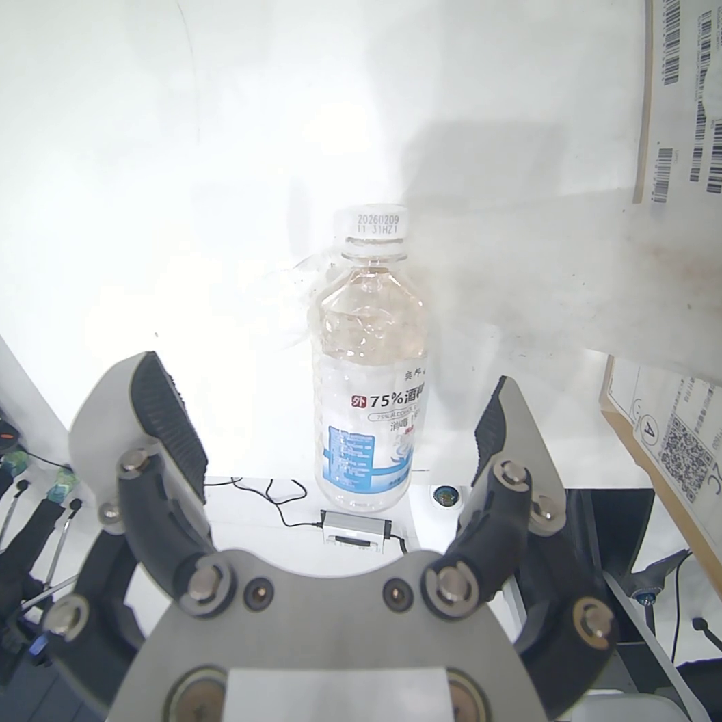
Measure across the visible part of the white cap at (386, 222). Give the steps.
True size ≈ 2.6 cm
Edge pixels: (349, 222), (407, 222)
Apparent size = 407 − 349 = 58 px
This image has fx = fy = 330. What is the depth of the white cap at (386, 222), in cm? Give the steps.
Depth = focal length × true size ÷ apparent size = 330 × 2.6 ÷ 58 = 14.8 cm
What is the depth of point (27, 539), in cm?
142.9
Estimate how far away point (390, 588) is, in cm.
6.1
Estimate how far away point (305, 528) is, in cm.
136.4
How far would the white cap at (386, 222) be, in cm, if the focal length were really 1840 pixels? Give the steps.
Depth = focal length × true size ÷ apparent size = 1840 × 2.6 ÷ 58 = 82.5 cm
